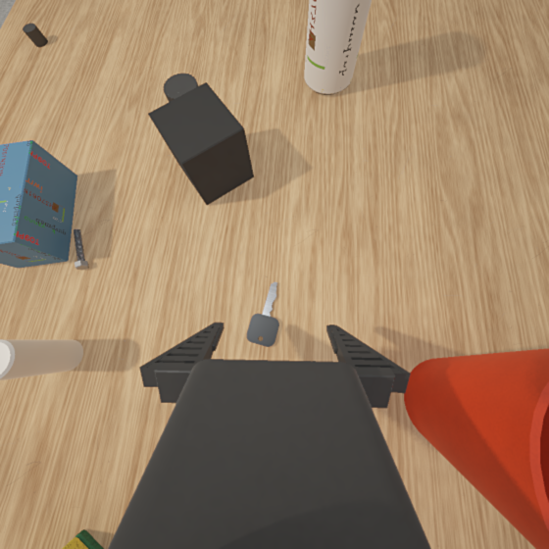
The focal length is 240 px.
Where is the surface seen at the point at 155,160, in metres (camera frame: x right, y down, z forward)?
(-0.127, -0.121, 0.253)

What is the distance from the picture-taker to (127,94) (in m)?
0.280

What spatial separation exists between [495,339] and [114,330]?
1.038ft

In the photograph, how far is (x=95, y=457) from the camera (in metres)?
0.182

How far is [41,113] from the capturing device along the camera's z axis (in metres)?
0.279

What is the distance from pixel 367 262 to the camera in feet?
0.696

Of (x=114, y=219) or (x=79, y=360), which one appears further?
(x=114, y=219)

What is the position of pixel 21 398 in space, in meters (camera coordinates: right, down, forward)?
(-0.208, 0.102, 0.196)

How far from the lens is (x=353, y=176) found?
0.236 meters

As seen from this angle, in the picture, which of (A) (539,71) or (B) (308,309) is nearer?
(B) (308,309)

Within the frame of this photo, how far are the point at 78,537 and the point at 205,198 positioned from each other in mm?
269

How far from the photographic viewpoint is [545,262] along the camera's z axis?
205mm

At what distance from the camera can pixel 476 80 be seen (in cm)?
26.0

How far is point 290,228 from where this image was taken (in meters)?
0.224

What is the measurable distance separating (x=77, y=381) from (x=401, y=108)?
40.5 cm

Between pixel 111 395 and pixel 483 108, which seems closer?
pixel 111 395

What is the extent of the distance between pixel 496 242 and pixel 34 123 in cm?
50.0

